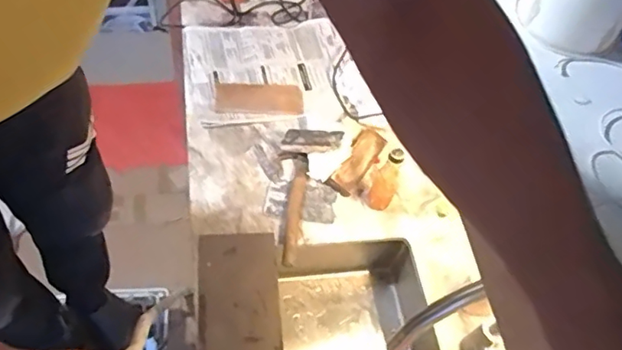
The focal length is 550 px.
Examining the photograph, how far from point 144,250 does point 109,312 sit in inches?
36.99

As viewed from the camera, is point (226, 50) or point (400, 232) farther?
point (226, 50)

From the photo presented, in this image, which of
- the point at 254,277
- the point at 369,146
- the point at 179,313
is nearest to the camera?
the point at 254,277

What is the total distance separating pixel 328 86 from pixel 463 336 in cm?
65.1

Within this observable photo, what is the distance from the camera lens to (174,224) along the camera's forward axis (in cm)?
211.0

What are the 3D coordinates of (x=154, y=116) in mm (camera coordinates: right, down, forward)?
(-638, -237, 2185)

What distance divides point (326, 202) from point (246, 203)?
0.173m

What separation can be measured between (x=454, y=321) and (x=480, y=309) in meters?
0.053

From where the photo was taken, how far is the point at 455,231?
117.9cm

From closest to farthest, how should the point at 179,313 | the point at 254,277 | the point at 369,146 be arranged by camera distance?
the point at 254,277
the point at 369,146
the point at 179,313

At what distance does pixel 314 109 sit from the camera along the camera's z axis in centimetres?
131.5

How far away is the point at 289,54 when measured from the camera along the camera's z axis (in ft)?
4.634

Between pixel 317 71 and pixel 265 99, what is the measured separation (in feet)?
0.522

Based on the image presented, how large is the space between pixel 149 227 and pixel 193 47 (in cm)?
97.6

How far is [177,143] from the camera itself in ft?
7.132

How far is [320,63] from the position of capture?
1.409 m

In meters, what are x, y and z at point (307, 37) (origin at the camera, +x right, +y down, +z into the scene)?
(-0.011, -0.361, 1.448)

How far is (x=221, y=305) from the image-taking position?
105.5 centimetres

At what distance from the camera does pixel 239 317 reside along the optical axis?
104.5 cm

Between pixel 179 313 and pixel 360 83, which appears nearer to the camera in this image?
pixel 360 83

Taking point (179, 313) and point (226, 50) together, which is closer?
point (226, 50)

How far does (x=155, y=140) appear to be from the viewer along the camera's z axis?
7.142 feet

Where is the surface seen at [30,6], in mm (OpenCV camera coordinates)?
(-224, -134, 422)
